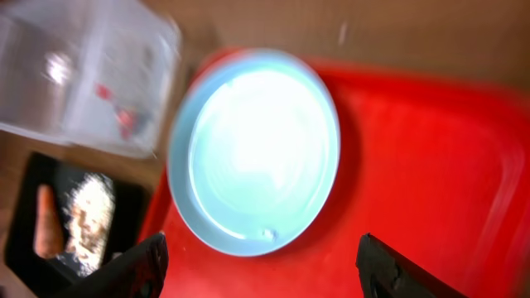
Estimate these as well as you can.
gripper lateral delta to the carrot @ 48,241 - 310 millimetres to the left
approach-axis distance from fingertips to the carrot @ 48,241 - 220 millimetres
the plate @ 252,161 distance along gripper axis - 159 millimetres
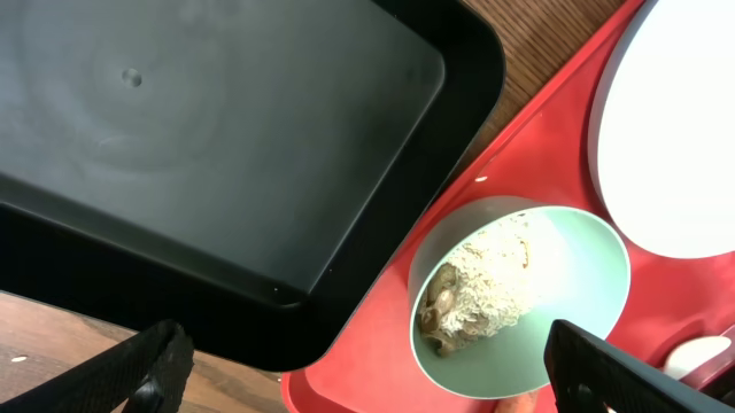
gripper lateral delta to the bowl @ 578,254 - 120 millimetres to the right
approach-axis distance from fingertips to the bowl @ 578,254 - 107 millimetres
